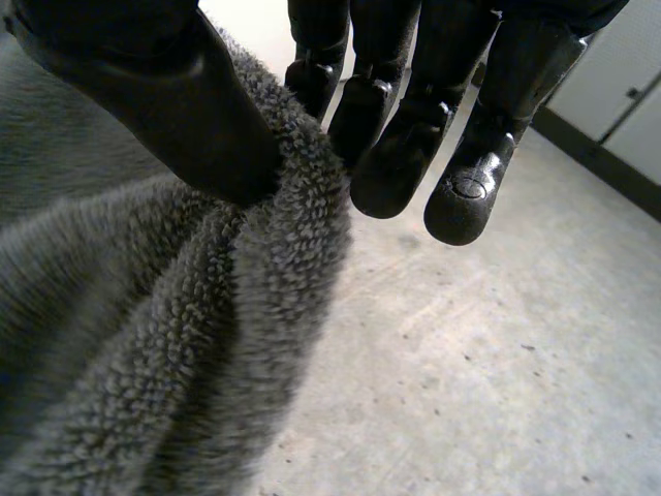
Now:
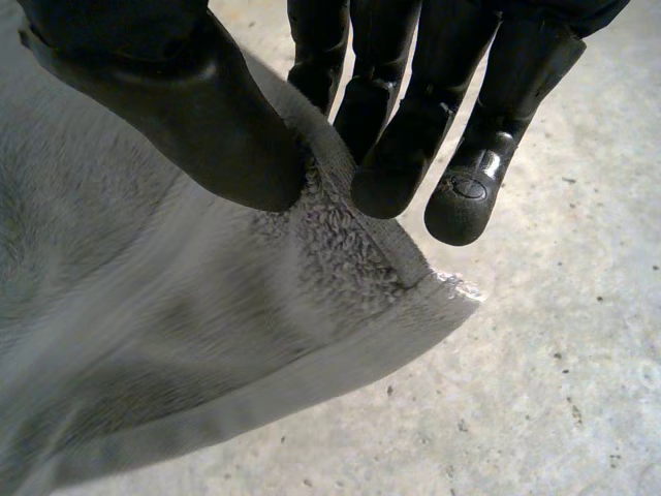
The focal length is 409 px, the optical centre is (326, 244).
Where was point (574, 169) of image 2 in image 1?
[536, 335]
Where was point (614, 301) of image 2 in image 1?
[606, 481]
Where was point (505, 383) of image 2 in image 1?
out of view
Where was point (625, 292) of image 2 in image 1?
[615, 470]
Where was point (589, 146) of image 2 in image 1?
[544, 310]
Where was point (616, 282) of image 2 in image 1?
[602, 458]
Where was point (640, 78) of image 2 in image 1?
[572, 243]
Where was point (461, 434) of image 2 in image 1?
out of view
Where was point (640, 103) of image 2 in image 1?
[578, 267]
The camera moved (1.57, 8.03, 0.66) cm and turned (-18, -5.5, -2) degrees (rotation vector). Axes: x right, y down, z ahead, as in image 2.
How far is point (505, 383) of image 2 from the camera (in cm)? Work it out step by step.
Match in image 1: out of view, so can't triangulate
Depth ~ 54.9 cm
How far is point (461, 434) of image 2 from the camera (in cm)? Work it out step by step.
Match in image 1: out of view, so can't triangulate
Depth ~ 51.9 cm
